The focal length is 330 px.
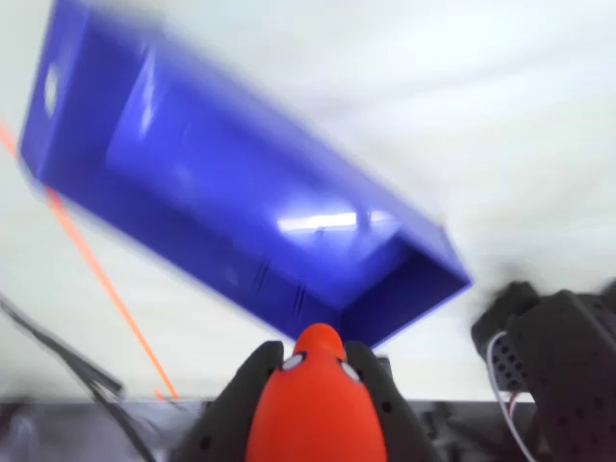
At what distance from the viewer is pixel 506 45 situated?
189 mm

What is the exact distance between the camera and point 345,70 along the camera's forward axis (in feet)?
0.683

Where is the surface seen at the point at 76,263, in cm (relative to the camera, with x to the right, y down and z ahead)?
(-19.6, 1.0, 32.2)

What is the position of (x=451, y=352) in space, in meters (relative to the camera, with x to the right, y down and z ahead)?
(0.151, 0.088, 0.296)

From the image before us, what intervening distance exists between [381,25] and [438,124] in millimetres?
67

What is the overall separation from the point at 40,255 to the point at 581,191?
1.439ft

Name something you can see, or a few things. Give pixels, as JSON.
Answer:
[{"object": "long open dark-blue plastic box", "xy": [240, 206]}, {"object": "small glossy red toy duck", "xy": [316, 409]}]

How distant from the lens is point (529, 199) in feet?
0.727

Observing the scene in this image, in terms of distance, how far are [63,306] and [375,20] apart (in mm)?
371

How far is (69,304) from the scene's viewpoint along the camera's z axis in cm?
34.3

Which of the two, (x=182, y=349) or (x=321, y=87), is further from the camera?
(x=182, y=349)

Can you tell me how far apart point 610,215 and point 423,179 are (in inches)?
4.92

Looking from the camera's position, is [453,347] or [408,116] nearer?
[408,116]

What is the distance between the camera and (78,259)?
1.053ft

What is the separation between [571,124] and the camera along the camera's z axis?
0.658ft

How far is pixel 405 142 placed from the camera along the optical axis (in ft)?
0.708

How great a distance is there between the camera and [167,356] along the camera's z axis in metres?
0.366
